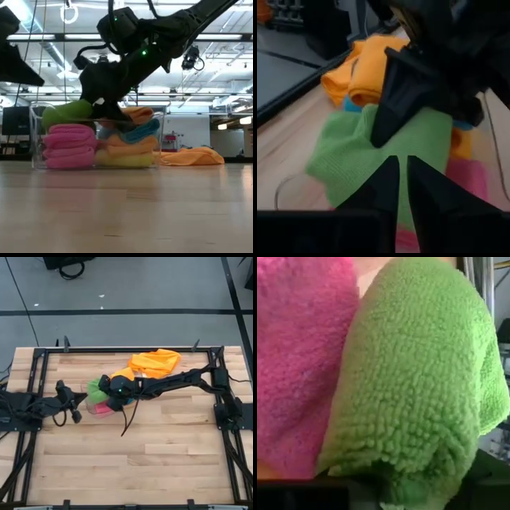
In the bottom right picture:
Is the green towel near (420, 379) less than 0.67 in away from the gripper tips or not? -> nope
